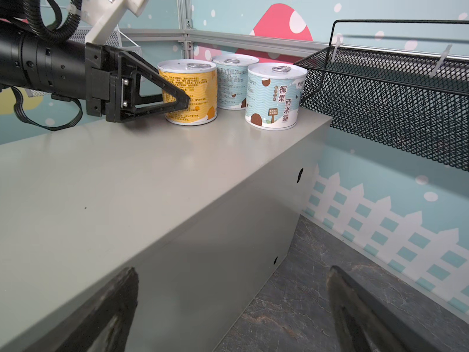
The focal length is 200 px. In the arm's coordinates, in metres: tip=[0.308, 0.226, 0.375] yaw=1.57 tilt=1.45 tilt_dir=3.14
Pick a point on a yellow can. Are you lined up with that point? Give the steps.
Yellow can: pixel (188, 91)
Spot straight below the gripper: (228, 298)
Offset right in the picture: about -0.052 m
Offset up in the picture: about 0.194 m
Picture right, in the arm's axes = (cos(yaw), sin(yaw)) = (cos(1.57), sin(1.57)) = (0.001, 1.000)
Picture up, in the arm's axes = (-sin(yaw), cos(yaw)) = (-1.000, 0.001)
Move = offset right * picture right + offset up * picture up = -0.052 * (0.001, 1.000) + 0.194 * (-1.000, 0.001) = (-0.194, -0.052) m
New position = tip + move = (0.308, 0.226) + (-0.194, -0.052) = (0.114, 0.174) m
Distance to move = sqrt((-0.194)^2 + (-0.052)^2) = 0.201 m
Lined up (within 0.02 m)? 0.201 >= 0.02, so no
